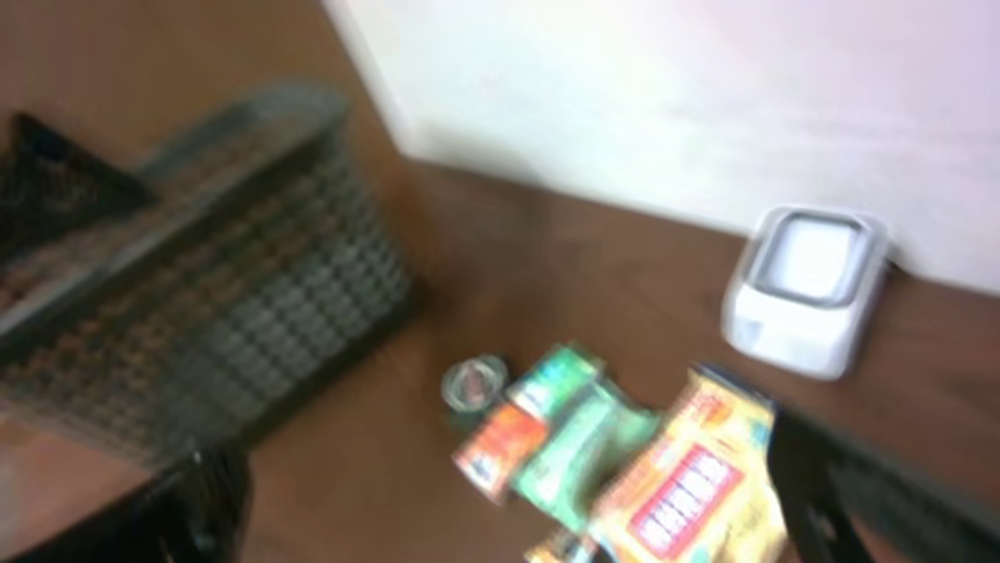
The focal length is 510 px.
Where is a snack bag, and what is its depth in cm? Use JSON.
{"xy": [511, 435], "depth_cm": 44.8}
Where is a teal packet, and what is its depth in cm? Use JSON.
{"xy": [567, 369], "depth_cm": 47.9}
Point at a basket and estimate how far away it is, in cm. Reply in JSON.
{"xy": [178, 315], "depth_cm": 45.5}
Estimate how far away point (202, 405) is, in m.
0.51
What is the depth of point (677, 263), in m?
0.57
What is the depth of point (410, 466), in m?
0.50
